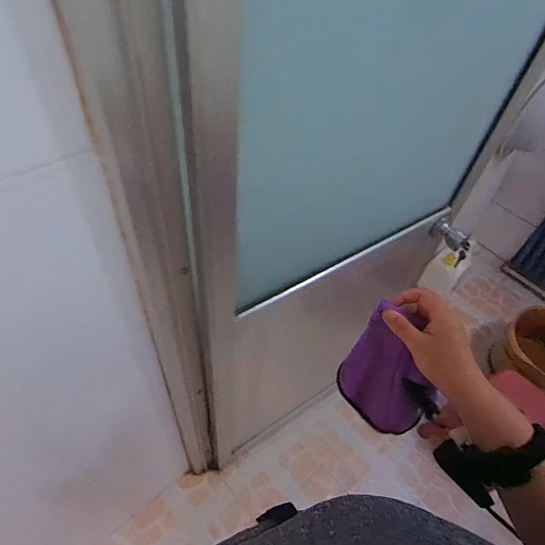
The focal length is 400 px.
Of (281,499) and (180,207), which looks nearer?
(180,207)

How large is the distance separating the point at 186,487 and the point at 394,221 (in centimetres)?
99.6

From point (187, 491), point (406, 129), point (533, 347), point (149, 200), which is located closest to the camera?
point (149, 200)

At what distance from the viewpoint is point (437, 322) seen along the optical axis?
45.2cm

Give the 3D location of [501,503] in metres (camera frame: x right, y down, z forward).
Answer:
(0.243, 0.246, 0.420)

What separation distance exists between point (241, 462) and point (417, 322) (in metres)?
1.02

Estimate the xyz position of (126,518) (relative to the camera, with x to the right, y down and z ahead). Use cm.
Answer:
(-42.0, 71.0, 112.3)

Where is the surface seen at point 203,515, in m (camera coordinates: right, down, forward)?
(-0.211, 0.746, 1.198)

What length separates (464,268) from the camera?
1.61 meters

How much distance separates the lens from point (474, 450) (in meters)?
0.44

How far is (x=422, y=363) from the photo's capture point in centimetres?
44.8

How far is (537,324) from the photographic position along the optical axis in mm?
1402

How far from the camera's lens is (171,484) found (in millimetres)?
1194

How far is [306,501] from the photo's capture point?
1269mm

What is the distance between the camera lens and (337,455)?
4.291 ft

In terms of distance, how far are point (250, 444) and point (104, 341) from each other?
58.8 cm

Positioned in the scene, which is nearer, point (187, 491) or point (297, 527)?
point (297, 527)

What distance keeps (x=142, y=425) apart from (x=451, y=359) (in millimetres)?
995

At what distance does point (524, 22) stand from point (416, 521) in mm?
713

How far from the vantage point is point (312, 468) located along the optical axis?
51.31 inches

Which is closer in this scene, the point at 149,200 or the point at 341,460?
the point at 149,200

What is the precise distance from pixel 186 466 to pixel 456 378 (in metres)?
1.03

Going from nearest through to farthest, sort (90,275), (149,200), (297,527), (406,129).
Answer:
(297,527) < (149,200) < (406,129) < (90,275)
